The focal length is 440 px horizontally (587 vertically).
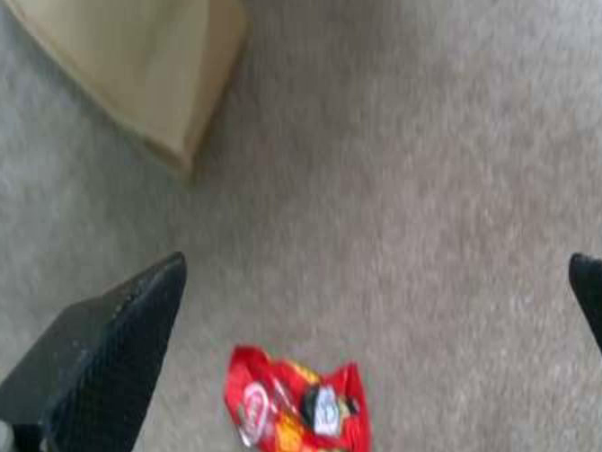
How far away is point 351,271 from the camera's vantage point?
225mm

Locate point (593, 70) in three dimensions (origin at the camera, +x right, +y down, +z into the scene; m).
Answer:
(0.172, -0.069, 0.244)

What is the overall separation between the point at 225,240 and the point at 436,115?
0.13 m

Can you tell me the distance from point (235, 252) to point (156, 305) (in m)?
0.13

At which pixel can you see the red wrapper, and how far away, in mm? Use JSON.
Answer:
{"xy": [303, 433], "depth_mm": 194}

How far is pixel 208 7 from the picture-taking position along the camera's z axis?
0.21 meters

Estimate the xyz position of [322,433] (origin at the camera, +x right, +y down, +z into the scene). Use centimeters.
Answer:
(1.0, 7.0, 19.2)

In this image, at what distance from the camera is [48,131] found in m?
0.27

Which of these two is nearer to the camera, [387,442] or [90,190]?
[387,442]

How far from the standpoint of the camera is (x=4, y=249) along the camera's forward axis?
253 millimetres

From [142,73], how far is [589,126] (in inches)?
9.55

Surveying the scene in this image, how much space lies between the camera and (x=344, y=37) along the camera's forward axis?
0.884ft

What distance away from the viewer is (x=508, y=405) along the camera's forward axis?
0.642 feet

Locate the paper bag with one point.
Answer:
(114, 33)

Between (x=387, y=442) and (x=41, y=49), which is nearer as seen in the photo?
(x=387, y=442)

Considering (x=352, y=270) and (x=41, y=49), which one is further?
(x=41, y=49)

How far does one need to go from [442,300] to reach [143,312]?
0.16 m

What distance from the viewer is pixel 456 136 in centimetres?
24.1

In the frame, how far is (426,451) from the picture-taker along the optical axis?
0.639 feet
